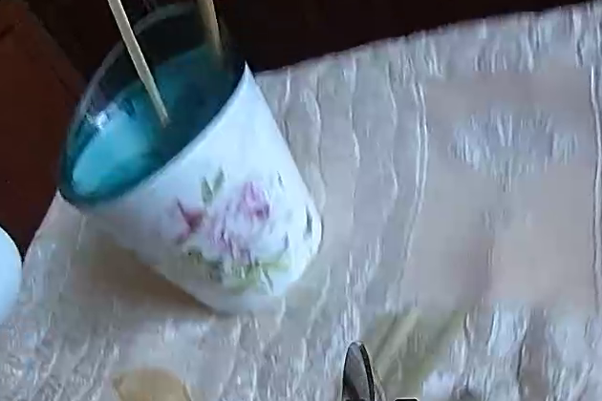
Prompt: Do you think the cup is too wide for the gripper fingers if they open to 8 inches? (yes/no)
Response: no

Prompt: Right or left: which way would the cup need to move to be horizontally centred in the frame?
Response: right

